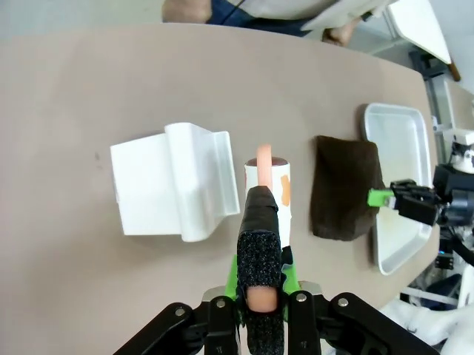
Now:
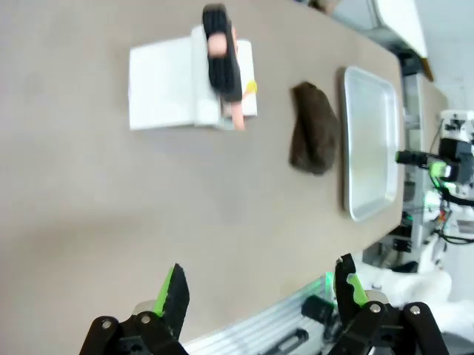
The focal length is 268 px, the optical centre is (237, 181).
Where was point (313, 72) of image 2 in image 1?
[330, 118]
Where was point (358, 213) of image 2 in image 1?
[388, 265]
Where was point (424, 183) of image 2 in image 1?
hidden
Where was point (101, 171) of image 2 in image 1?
[100, 279]
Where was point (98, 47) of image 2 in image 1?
[74, 148]
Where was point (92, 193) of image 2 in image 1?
[94, 299]
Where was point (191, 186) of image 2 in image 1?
[197, 281]
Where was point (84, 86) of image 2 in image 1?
[67, 195]
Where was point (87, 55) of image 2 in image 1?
[64, 159]
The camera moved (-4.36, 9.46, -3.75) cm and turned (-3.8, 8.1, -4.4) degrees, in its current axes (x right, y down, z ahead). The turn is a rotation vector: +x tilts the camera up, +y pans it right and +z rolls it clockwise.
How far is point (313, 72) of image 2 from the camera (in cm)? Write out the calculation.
In image 1: (330, 118)
Lens distortion: too large to triangulate
Depth ≈ 49.4 cm
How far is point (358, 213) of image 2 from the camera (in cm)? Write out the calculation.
In image 1: (388, 265)
Lens distortion: too large to triangulate
Depth ≈ 59.8 cm
